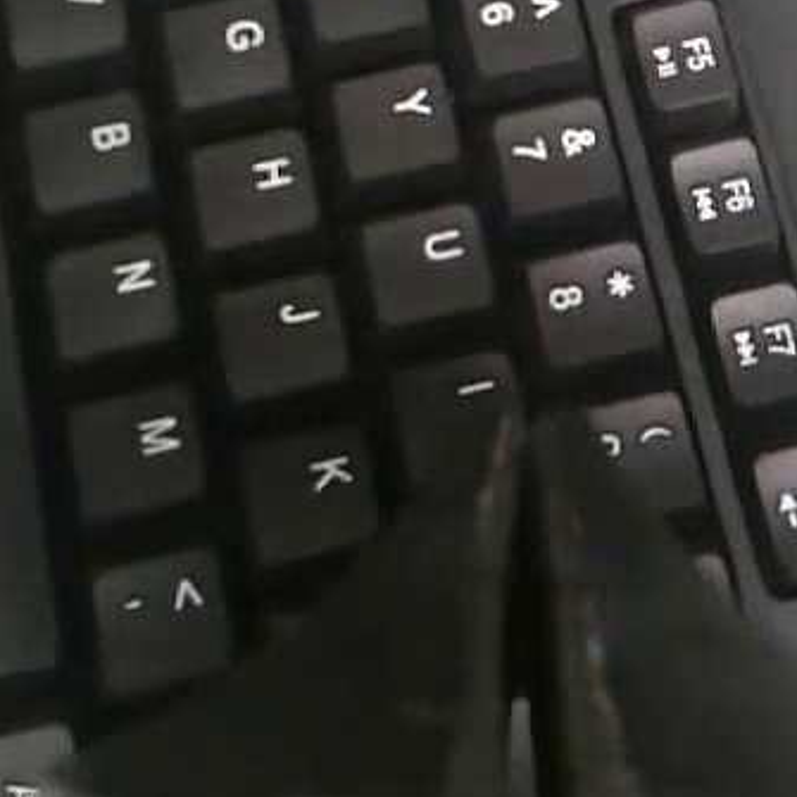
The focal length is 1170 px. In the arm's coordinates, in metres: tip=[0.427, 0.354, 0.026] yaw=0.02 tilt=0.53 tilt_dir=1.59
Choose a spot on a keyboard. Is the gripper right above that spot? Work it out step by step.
Keyboard: at (227, 67)
Spot straight below the gripper: (519, 548)
Gap right in the picture ~ -0.038 m
Gap up in the picture ~ 0.058 m
Picture right, in the arm's axes = (cos(yaw), sin(yaw)) = (cos(0.02), sin(0.02)) = (1.000, 0.020)
Picture up, in the arm's axes = (-sin(yaw), cos(yaw)) = (-0.020, 1.000)
Move = gap right * picture right + gap up * picture up = -0.038 * (1.000, 0.020) + 0.058 * (-0.020, 1.000) = (-0.039, 0.057) m
New position = tip + move = (0.427, 0.354) + (-0.039, 0.057) = (0.388, 0.411) m
Distance to move = sqrt((-0.039)**2 + 0.057**2) = 0.069 m
Lined up (within 0.02 m)? 0.069 >= 0.02, so no
